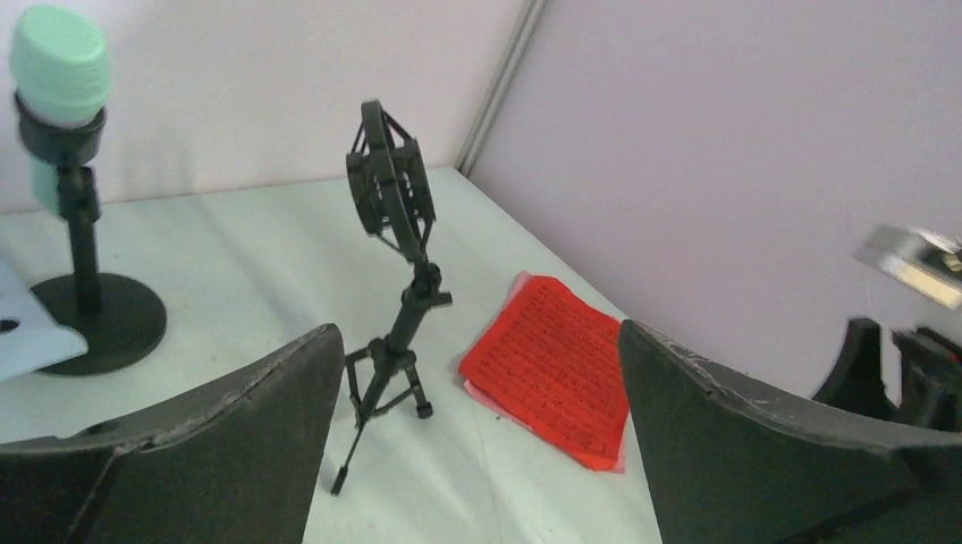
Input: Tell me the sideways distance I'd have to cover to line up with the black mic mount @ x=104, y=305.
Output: left: 335 millimeters
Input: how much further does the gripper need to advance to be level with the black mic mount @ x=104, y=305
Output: ~172 millimeters
